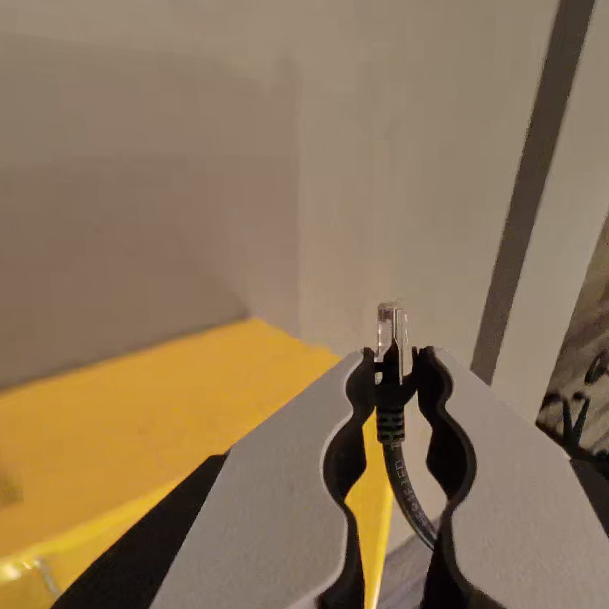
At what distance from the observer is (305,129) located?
0.274 m

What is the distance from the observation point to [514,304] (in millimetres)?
476

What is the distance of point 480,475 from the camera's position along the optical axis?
0.082 m

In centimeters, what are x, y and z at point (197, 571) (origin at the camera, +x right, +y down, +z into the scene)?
(-1.5, 3.7, 7.0)

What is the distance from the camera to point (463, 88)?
1.073 feet

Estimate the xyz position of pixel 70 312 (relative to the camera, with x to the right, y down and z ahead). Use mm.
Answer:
(-93, 7, 239)

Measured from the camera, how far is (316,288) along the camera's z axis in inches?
12.44

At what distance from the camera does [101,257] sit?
239mm

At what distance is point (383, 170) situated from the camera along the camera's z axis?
12.35 inches

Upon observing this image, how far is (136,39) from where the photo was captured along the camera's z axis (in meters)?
0.221

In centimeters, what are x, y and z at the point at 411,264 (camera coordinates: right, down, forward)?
(7.7, -2.4, 36.0)

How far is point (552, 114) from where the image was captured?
0.392 meters
